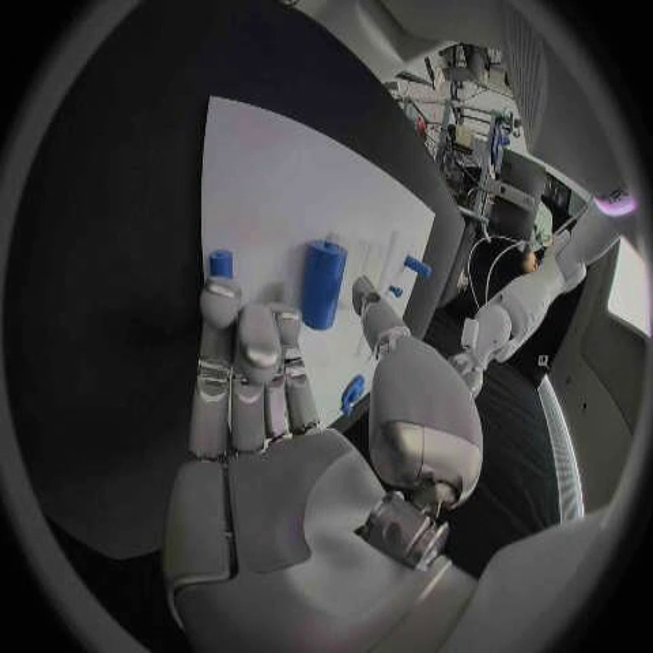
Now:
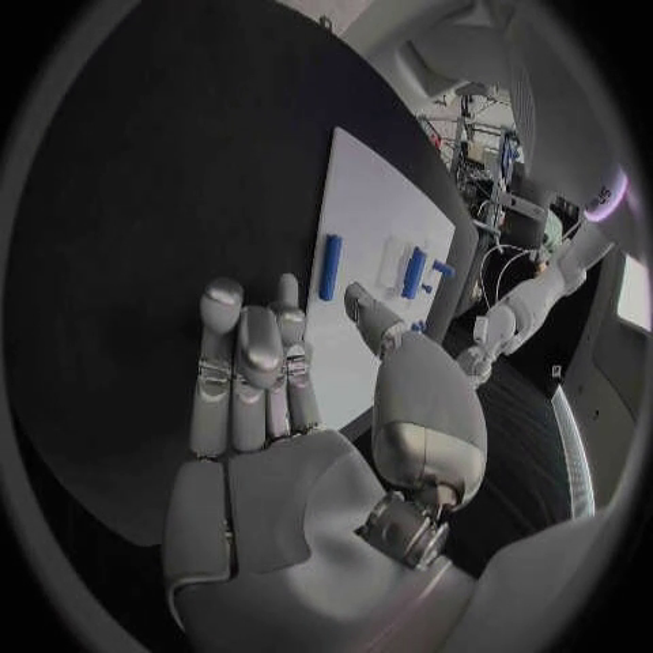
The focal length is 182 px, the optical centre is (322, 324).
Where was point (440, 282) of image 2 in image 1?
[415, 281]
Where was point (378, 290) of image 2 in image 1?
hidden
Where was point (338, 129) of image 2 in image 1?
[224, 96]
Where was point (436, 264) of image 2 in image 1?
[408, 262]
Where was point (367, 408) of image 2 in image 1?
[334, 421]
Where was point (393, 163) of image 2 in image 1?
[334, 131]
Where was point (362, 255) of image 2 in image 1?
[288, 263]
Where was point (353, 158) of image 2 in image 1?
[255, 131]
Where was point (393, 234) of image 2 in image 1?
[340, 229]
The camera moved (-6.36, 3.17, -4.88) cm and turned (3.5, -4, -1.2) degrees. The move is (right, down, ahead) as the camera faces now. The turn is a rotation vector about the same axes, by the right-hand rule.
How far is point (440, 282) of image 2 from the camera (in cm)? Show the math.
In image 1: (415, 281)
Lens distortion: too large to triangulate
Estimated depth ~ 40.1 cm
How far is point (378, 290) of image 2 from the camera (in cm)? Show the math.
In image 1: hidden, so can't triangulate
Estimated depth ~ 24.5 cm
